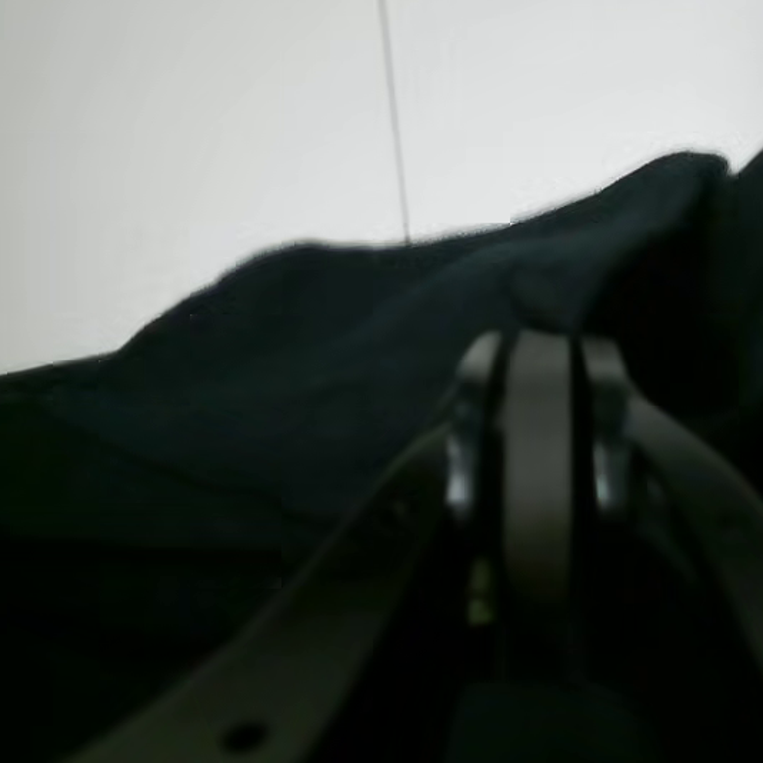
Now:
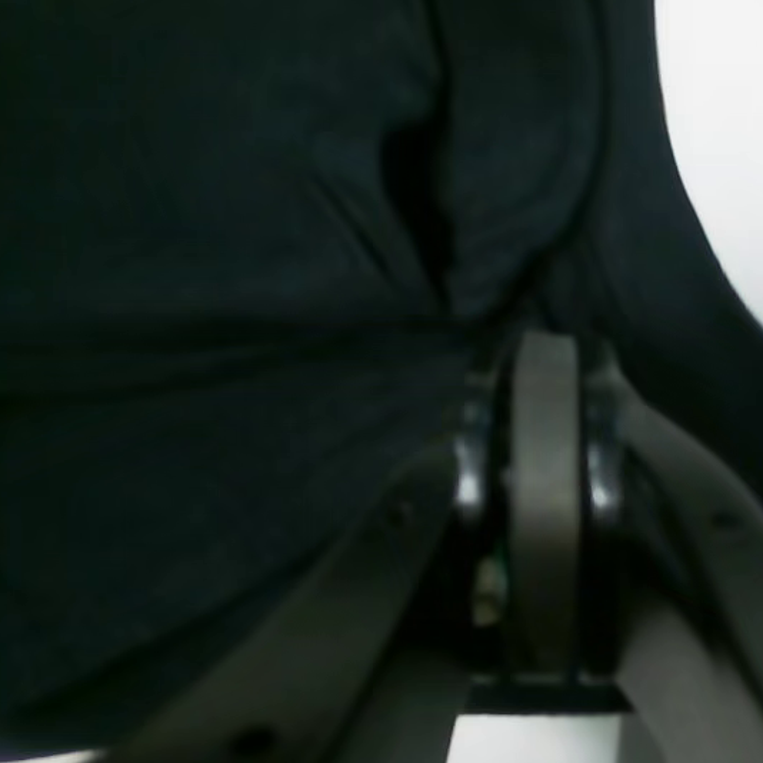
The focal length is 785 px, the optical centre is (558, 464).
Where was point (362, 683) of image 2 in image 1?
on the gripper
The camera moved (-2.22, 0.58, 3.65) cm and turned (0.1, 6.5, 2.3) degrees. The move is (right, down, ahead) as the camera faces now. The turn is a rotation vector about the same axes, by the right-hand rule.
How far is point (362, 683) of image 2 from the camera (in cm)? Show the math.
In image 1: it moves with the camera, so can't triangulate
Depth: about 6.4 cm
